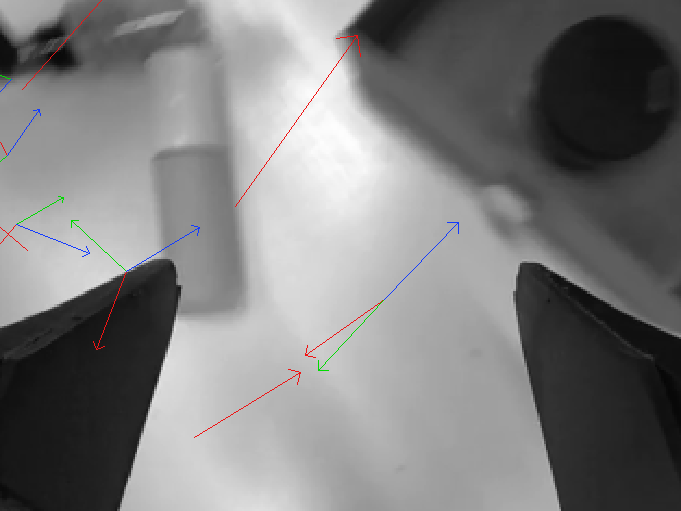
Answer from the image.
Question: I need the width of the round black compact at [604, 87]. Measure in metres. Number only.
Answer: 0.058

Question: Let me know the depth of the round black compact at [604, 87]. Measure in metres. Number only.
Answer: 0.243

